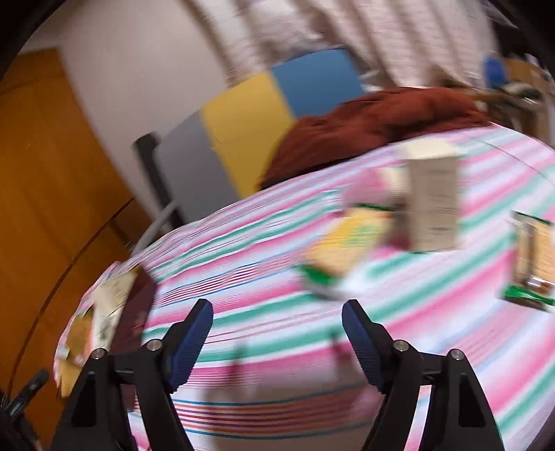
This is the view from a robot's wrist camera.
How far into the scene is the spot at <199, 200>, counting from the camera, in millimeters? It's 1037 millimeters away.
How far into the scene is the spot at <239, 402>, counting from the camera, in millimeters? It's 139 millimeters away.
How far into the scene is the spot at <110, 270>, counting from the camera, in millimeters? It's 671 millimeters away.
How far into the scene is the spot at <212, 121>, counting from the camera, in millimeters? It's 852 millimeters away.
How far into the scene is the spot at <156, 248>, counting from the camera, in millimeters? It's 523 millimeters away.
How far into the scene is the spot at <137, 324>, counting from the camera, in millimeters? It's 249 millimeters away.
